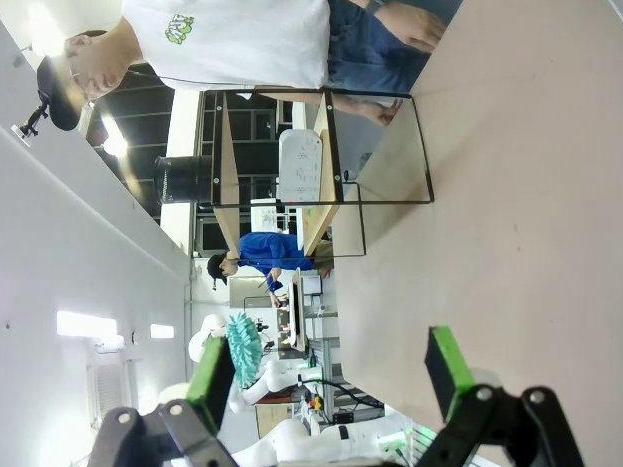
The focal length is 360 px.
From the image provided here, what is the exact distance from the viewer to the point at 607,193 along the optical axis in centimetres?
22.0

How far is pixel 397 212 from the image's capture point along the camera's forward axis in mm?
701

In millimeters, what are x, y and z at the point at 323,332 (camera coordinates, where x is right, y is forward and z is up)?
(105, 3063, -863)

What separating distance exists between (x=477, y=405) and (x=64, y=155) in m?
2.85

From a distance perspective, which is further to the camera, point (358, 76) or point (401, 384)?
point (358, 76)

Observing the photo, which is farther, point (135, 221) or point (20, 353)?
point (135, 221)

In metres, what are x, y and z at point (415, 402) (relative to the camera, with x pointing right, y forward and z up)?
(0.195, 0.605, -0.316)

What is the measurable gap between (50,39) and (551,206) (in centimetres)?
359.6

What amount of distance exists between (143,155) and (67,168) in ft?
11.03

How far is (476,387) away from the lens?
0.333 ft

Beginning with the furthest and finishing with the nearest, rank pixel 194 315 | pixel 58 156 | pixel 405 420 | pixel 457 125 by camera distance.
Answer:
1. pixel 194 315
2. pixel 58 156
3. pixel 405 420
4. pixel 457 125

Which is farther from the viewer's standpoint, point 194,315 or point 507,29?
point 194,315

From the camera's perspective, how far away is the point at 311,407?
2566 millimetres

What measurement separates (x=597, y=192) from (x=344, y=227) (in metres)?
0.93

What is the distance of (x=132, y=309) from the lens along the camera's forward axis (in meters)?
3.39

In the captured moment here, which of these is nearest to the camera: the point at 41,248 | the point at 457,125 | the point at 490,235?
the point at 490,235

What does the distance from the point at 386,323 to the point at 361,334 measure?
0.724 ft

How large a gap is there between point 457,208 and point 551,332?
0.23 m

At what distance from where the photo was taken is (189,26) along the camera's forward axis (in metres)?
0.59

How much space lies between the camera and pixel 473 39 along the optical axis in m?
0.39

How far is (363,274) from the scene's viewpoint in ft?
3.11

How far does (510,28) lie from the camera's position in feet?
1.02

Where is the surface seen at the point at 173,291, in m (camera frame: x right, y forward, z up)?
(-1.984, 4.878, -0.829)
